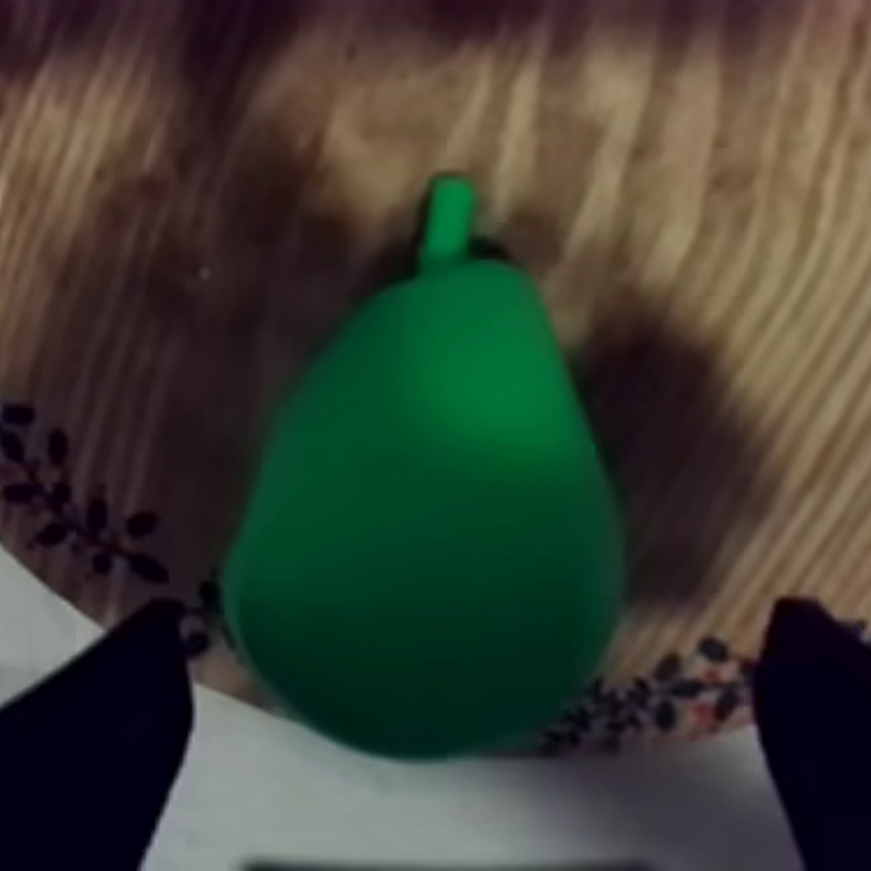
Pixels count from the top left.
Is the green pear at (422, 533) more than 0.03 meters in width? Return a boolean. Answer: true
